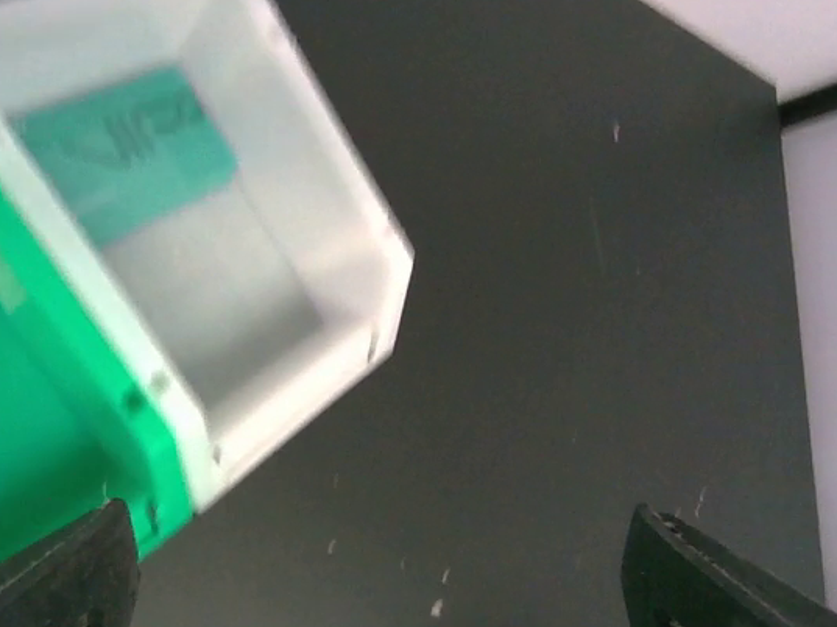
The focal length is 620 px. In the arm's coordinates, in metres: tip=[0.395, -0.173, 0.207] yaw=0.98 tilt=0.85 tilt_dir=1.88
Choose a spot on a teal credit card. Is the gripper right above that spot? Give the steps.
Teal credit card: at (131, 150)
Going straight down, the gripper lands at: (143, 484)
Offset right in the image ≈ -0.007 m
Offset up in the image ≈ 0.138 m
Image right, in the arm's axes = (cos(yaw), sin(yaw)) = (cos(0.98), sin(0.98)) = (0.557, 0.830)
Image up, in the arm's axes = (-sin(yaw), cos(yaw)) = (-0.830, 0.557)
Move = offset right * image right + offset up * image up = -0.007 * (0.557, 0.830) + 0.138 * (-0.830, 0.557) = (-0.118, 0.071) m
Goal = tip + move = (0.395, -0.173) + (-0.118, 0.071) = (0.277, -0.102) m
Length of the move = sqrt((-0.118)^2 + 0.071^2) = 0.138 m
Lined up (within 0.02 m)? 0.138 >= 0.02, so no
